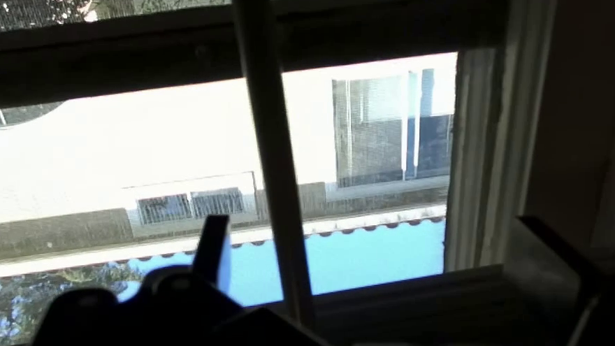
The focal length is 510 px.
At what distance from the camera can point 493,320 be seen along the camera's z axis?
0.720 ft

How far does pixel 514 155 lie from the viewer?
258mm

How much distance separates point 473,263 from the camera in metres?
0.31

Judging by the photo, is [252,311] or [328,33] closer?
[252,311]

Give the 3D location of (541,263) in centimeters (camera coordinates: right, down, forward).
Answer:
(6.3, 2.5, 14.4)

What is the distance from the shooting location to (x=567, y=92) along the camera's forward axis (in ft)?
0.78

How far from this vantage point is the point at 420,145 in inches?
12.97

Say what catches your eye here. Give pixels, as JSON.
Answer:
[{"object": "curtain string", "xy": [273, 133]}]

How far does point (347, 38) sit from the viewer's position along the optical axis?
24.0cm

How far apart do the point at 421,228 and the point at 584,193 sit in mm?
113

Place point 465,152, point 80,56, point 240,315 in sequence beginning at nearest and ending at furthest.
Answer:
1. point 240,315
2. point 80,56
3. point 465,152

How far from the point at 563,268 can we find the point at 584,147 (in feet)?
0.46

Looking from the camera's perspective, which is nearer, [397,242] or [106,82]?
[106,82]

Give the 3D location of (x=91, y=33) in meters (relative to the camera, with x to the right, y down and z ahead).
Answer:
(-0.094, -0.061, 0.218)

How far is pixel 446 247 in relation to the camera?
0.35 meters

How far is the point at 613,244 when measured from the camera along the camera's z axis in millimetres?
260

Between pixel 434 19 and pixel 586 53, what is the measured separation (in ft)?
0.21

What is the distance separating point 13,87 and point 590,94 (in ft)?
0.84
